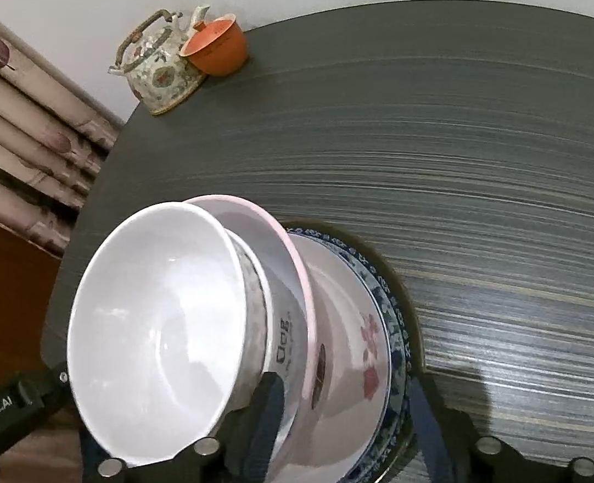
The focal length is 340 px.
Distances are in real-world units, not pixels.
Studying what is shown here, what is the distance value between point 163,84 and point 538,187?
0.483 meters

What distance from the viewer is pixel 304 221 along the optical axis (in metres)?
0.260

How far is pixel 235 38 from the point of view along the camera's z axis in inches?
15.69

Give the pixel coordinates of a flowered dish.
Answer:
(347, 317)

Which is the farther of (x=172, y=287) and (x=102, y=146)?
(x=102, y=146)

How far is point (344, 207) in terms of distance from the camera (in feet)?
0.834

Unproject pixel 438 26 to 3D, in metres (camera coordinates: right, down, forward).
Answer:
(0.149, -0.259, 0.316)

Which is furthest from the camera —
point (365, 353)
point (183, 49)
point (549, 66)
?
point (183, 49)

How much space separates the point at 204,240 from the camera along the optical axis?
15.6cm

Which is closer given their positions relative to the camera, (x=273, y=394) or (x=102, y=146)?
(x=273, y=394)

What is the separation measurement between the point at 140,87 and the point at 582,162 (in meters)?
0.543

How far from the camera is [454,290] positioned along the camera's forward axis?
192 millimetres

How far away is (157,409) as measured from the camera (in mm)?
153

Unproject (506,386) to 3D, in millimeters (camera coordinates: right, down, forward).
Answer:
(117, 79, 153)

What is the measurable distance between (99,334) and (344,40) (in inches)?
15.51

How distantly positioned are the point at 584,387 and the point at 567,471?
0.131 metres

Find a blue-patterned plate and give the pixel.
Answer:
[394, 306]

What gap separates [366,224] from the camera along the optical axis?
0.786ft

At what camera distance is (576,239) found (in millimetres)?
168

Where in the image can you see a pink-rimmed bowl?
(287,273)

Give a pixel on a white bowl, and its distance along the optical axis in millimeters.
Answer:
[155, 322], 175 millimeters
